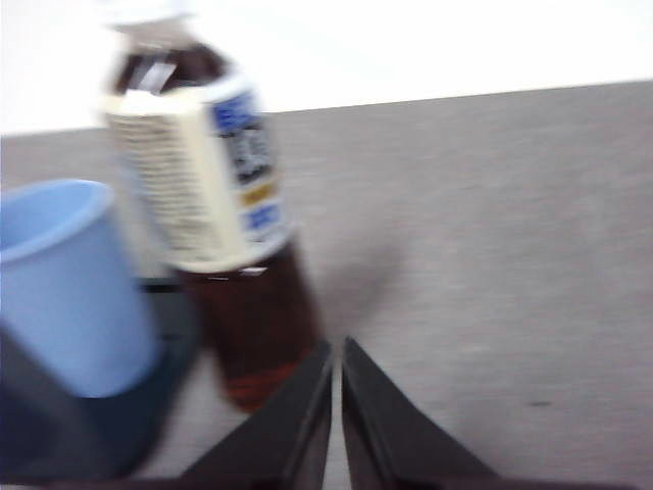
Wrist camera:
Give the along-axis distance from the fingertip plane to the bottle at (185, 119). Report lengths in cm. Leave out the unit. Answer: 6.4
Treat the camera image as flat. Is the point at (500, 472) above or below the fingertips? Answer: below
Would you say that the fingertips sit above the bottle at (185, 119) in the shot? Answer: no
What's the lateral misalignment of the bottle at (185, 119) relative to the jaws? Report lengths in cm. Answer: left 5.4
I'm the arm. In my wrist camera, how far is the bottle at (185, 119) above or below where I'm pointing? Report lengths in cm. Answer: up 5.4
